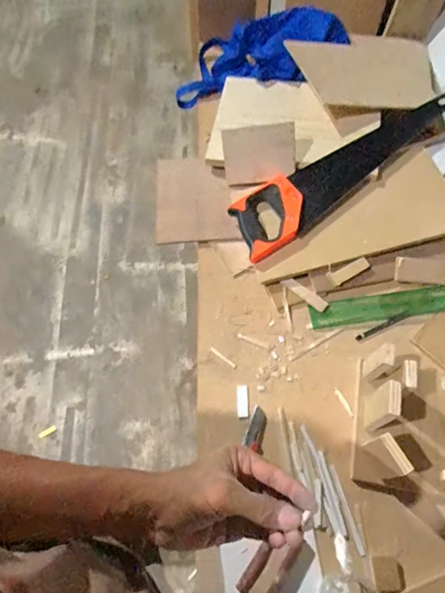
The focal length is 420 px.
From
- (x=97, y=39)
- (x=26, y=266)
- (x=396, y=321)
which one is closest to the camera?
(x=396, y=321)

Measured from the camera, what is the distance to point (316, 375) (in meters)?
0.658

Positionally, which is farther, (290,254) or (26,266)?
(26,266)

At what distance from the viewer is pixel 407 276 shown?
715 millimetres

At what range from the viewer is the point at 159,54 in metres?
1.882

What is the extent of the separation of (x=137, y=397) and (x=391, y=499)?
1014mm

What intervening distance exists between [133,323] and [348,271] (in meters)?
1.002

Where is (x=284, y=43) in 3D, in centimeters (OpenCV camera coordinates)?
(12.3, -49.5, 83.9)

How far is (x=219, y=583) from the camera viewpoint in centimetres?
53.8

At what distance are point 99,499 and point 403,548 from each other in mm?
439

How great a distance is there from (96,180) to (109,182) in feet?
0.205

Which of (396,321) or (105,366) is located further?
(105,366)

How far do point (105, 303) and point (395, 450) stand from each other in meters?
1.252

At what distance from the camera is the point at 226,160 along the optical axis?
76.4cm

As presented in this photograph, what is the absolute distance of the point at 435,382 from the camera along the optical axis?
63.2 cm

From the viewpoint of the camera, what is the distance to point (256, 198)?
0.748 meters

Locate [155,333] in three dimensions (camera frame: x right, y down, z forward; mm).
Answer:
(-241, 135, 1507)

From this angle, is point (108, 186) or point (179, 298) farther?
point (108, 186)

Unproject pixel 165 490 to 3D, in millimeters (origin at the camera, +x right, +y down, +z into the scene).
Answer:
(-47, 160, 340)

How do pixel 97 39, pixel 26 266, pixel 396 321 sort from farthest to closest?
pixel 97 39 → pixel 26 266 → pixel 396 321

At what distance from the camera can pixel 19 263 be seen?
1.646m

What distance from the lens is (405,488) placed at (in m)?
0.574

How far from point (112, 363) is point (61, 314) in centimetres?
27.8
